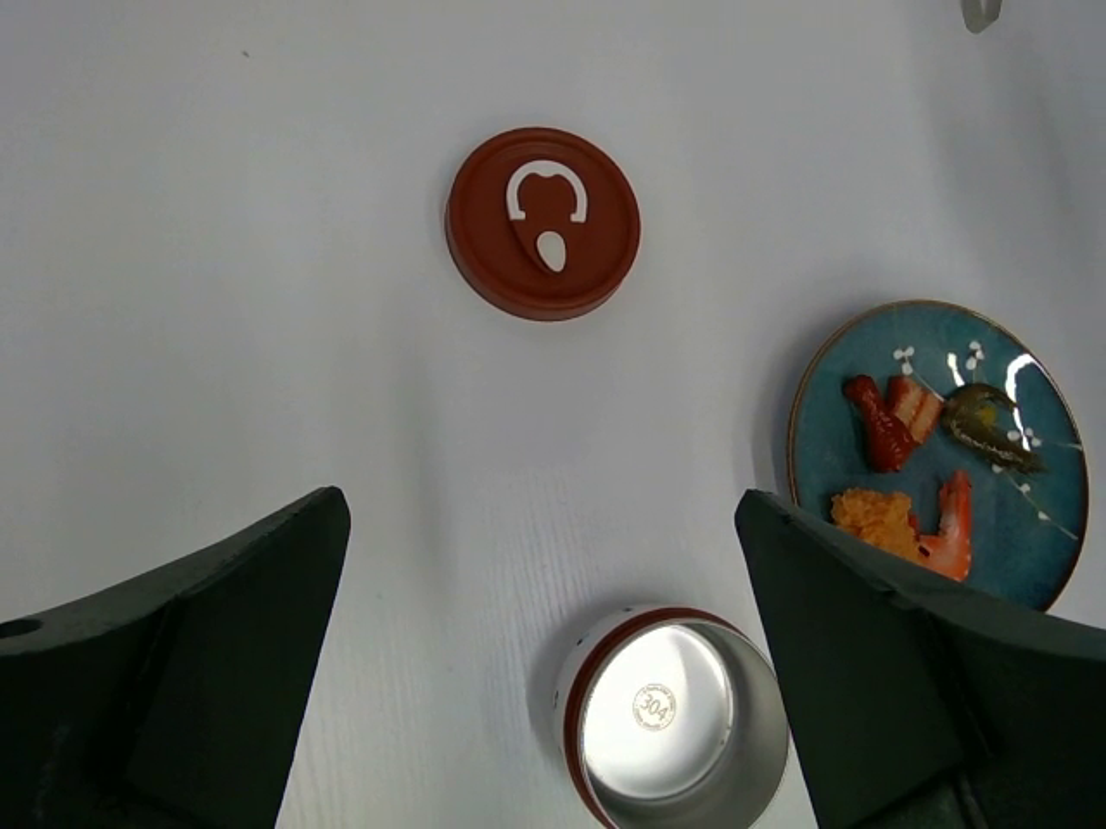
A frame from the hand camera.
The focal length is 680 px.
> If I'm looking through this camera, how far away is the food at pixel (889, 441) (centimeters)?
40.4 cm
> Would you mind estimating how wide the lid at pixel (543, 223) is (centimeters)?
11.2 cm
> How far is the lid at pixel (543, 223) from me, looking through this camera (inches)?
15.3 in
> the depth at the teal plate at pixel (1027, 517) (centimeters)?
43.1 cm
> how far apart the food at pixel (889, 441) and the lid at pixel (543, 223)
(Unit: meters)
0.244 m
